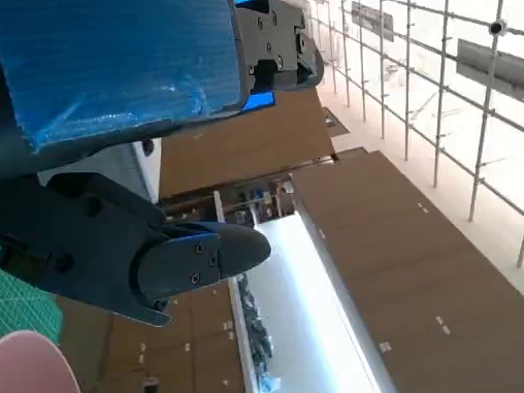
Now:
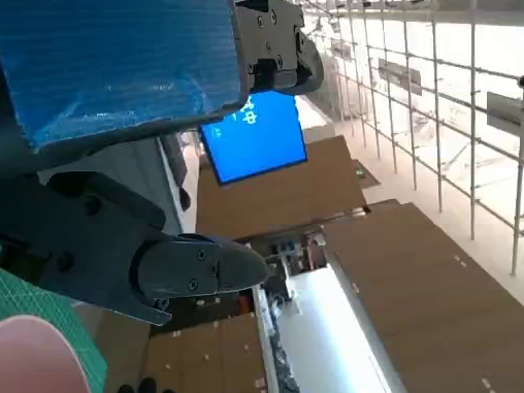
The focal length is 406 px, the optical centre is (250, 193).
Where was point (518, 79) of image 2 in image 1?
[489, 26]
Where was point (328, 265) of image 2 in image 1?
[296, 212]
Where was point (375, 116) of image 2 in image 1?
[346, 62]
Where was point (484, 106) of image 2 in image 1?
[454, 54]
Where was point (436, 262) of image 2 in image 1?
[400, 209]
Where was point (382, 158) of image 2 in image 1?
[351, 106]
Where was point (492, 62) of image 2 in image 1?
[465, 7]
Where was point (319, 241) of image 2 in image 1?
[287, 189]
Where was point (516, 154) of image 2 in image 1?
[481, 103]
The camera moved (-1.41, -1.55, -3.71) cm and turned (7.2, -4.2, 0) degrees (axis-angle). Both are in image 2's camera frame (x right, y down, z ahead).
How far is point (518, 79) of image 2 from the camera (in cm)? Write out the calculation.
In image 1: (489, 26)
Lens distortion: small
Corrected for the turn = (489, 26) rotated by (-7.2, 4.2, 0) degrees = (519, 77)
Shift in y = 77 - 79 = -2 px, too small to triangulate
Depth: about 292.6 cm
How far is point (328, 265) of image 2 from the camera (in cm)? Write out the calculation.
In image 1: (296, 212)
Lens distortion: small
Corrected for the turn = (296, 212) rotated by (-7.2, 4.2, 0) degrees = (327, 264)
Shift in x = 327 - 328 = -1 px, too small to triangulate
Depth: about 385.7 cm
